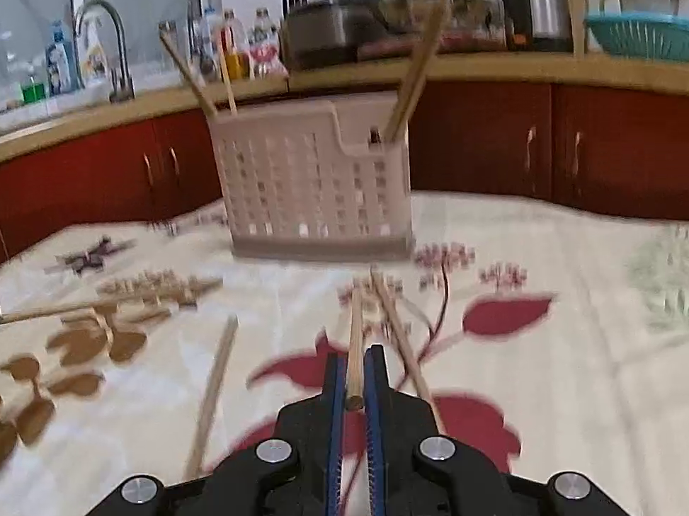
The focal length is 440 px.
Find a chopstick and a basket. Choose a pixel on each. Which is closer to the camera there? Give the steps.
Chopstick: pixel (413, 82), depth ≈ 30.3 cm
Basket: pixel (307, 187), depth ≈ 38.1 cm
Compare the depths: 30.3 < 38.1
Answer: chopstick
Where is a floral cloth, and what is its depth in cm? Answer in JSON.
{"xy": [661, 363], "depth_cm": 21.8}
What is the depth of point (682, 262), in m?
0.33
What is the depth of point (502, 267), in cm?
36.3
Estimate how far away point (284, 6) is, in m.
1.31
